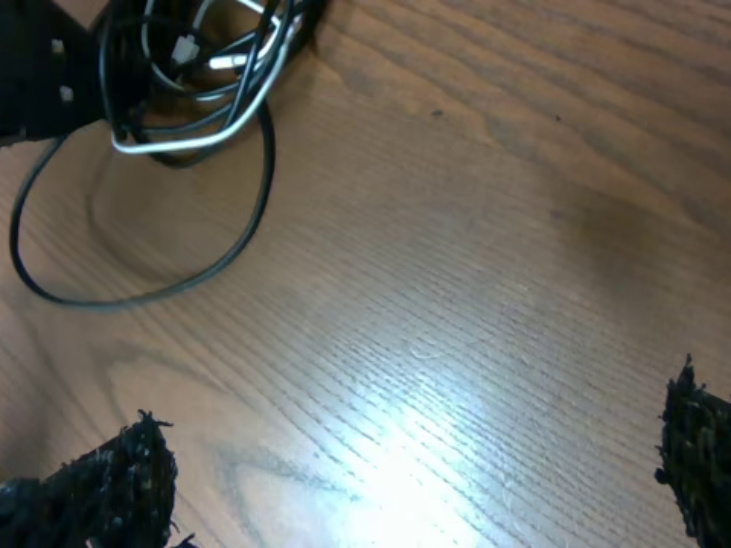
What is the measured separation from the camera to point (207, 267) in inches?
11.53

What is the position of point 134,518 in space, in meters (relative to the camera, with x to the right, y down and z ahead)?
(-0.040, 0.043, 0.089)

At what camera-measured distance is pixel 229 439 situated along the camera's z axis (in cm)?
28.6

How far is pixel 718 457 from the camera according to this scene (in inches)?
2.79

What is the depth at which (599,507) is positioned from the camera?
20.4cm

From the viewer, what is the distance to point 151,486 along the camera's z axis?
0.09 meters

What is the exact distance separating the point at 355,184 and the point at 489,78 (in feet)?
0.27

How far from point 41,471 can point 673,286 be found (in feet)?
1.32

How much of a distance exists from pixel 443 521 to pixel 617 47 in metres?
0.23

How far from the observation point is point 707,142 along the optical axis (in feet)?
0.62

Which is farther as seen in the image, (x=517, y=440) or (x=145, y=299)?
(x=145, y=299)

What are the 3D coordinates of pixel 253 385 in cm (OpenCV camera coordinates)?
(-6.1, 6.2, 27.9)

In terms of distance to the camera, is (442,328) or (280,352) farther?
(280,352)

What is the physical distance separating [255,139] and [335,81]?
0.186ft

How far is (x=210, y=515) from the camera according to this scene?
291 millimetres

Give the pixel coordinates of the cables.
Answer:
[191, 76]

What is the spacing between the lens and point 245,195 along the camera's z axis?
282mm

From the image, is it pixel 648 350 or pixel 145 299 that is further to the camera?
pixel 145 299
